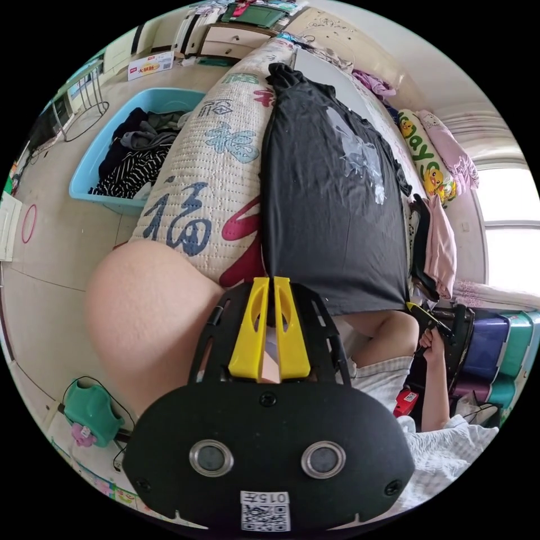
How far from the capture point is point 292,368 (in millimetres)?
61

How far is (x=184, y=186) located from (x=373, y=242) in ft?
1.216

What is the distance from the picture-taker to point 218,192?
17.4 cm

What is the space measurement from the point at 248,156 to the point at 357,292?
1.030ft

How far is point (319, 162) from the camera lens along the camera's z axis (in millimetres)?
240

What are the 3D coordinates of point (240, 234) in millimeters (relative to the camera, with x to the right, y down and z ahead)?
(-39, -51, 185)

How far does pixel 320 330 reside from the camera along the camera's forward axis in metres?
0.078

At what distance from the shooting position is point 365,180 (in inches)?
12.03

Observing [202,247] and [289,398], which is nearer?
[289,398]

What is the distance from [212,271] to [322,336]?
14.5 centimetres

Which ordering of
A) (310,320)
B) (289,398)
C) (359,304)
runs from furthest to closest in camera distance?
(359,304), (310,320), (289,398)

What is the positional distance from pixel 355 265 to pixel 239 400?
299mm

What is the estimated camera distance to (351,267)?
0.909 ft

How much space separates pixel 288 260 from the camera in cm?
21.4

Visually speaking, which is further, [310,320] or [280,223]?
[280,223]

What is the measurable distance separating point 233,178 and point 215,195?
0.038 meters

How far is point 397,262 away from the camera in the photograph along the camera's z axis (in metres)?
0.378

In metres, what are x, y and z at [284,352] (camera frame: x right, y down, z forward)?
(0.006, 0.036, 0.068)

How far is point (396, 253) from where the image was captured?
37.1 centimetres

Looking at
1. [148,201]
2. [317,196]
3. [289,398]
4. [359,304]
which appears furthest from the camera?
[359,304]

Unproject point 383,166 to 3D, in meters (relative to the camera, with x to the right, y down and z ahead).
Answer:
(0.370, -0.365, 0.369)

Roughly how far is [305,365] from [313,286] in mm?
191

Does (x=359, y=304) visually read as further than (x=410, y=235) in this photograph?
No
